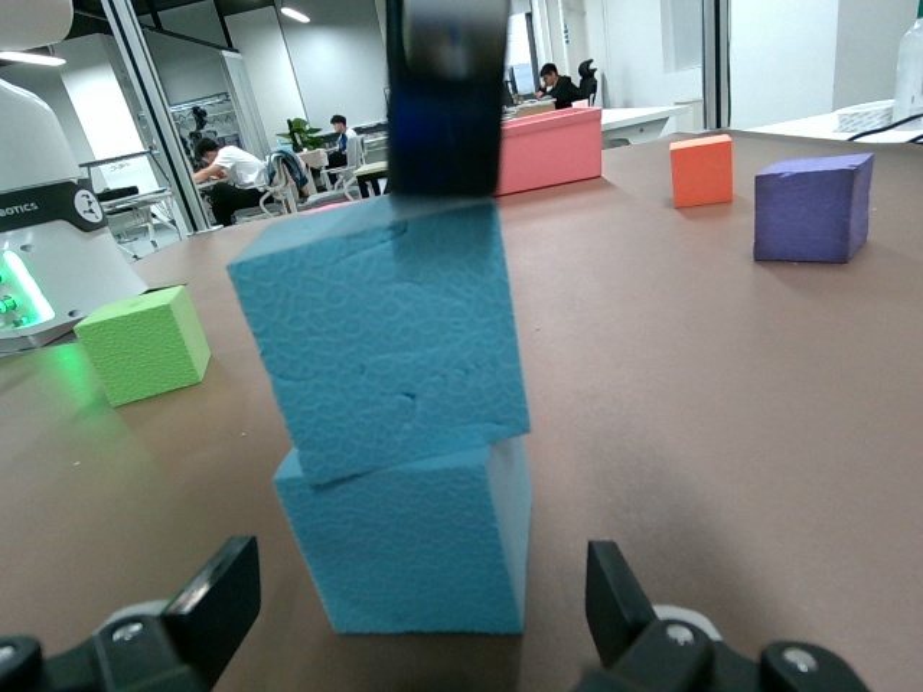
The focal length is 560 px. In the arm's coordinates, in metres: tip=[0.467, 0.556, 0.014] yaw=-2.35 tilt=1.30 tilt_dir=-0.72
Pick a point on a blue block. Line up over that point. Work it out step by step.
Blue block: at (812, 201)
Where the gripper would land: (428, 551)
Error right in the image ≈ 0.250 m
Error up in the image ≈ 0.241 m
Image right, in the arm's axes = (cos(yaw), sin(yaw)) = (cos(-2.35), sin(-2.35)) = (-0.703, -0.711)
Image up, in the arm's axes = (-sin(yaw), cos(yaw)) = (0.711, -0.703)
Move = error right * image right + error up * image up = 0.250 * (-0.703, -0.711) + 0.241 * (0.711, -0.703) = (-0.004, -0.347) m
Goal = tip + move = (0.467, 0.556) + (-0.004, -0.347) = (0.463, 0.209) m
Distance to move = sqrt((-0.004)^2 + (-0.347)^2) = 0.347 m
Lined up to begin with (within 0.02 m)? 0.347 >= 0.02, so no
